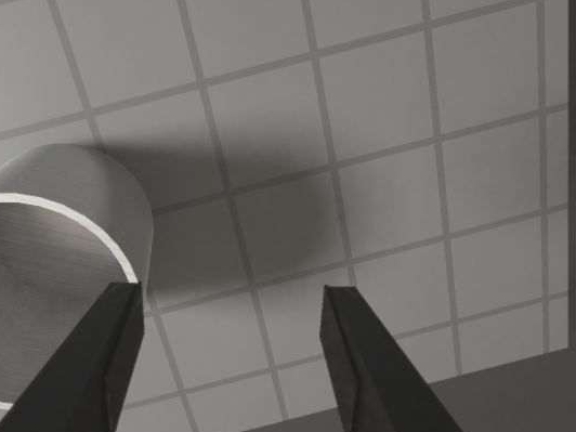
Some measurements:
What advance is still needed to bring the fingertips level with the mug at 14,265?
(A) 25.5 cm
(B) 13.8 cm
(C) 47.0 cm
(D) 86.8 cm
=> B
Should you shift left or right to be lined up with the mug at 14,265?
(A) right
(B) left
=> B
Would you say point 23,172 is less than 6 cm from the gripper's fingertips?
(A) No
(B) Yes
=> A
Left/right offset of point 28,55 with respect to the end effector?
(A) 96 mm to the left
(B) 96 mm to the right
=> A
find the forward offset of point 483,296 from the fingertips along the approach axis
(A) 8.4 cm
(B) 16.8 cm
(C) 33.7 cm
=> B
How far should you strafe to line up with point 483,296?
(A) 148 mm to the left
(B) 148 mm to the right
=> B
